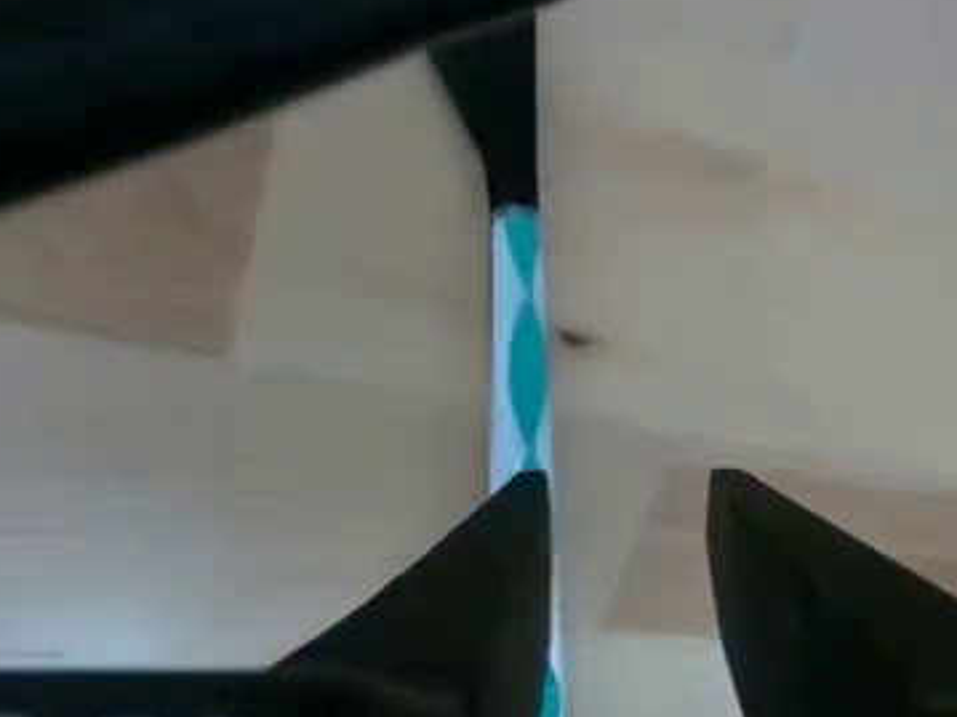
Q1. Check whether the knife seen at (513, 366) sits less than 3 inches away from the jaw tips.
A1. Yes.

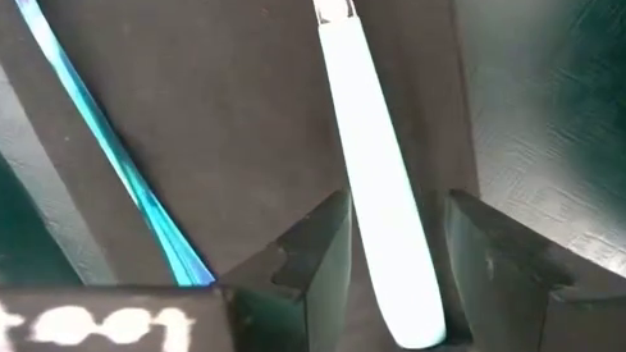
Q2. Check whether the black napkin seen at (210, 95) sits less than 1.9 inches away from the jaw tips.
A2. No.

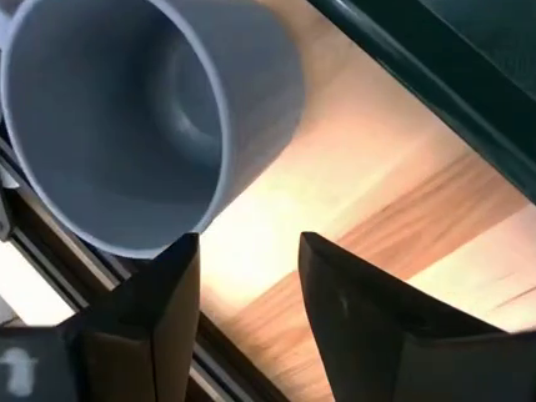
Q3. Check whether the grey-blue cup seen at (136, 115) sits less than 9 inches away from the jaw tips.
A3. Yes.

